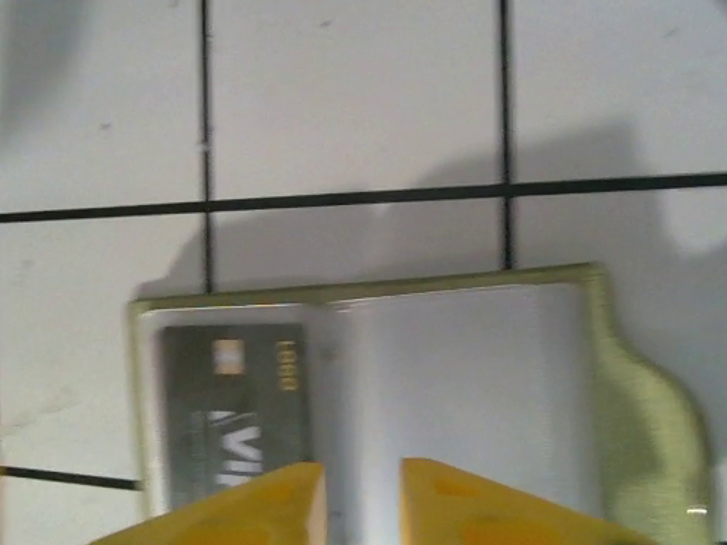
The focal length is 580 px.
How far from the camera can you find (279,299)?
0.189 metres

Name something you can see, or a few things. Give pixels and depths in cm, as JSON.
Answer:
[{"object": "dark credit card", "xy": [236, 405], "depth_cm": 18.2}]

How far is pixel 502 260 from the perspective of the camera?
0.172m

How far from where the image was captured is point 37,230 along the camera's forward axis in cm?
21.8

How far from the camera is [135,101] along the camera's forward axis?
20.6 cm

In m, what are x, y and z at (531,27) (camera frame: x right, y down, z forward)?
(0.049, -0.071, 0.170)

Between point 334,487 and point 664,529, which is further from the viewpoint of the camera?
point 334,487

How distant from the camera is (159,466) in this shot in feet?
0.653

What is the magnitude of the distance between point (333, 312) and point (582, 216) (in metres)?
0.080

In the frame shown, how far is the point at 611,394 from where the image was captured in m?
0.164

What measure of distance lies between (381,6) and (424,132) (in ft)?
0.140

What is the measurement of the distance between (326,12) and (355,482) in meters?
0.151

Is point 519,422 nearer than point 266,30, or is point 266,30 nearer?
point 519,422

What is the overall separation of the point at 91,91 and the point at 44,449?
137 millimetres

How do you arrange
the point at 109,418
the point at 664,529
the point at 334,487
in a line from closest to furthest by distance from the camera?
the point at 664,529 → the point at 334,487 → the point at 109,418

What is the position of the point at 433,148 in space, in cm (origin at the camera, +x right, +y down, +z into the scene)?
(2.1, -3.8, 17.7)

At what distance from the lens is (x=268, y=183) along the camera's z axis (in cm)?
19.2

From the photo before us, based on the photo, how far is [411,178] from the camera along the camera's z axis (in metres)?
0.179
